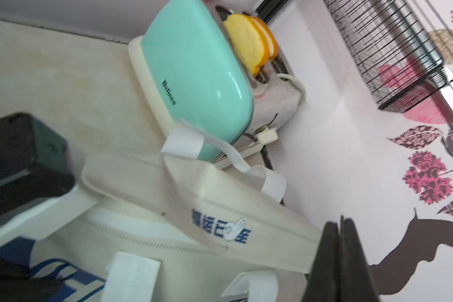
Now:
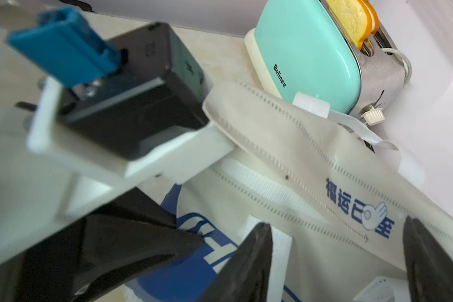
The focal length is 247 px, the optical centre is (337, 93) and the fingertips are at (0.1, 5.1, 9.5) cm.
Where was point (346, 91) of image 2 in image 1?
[238, 115]
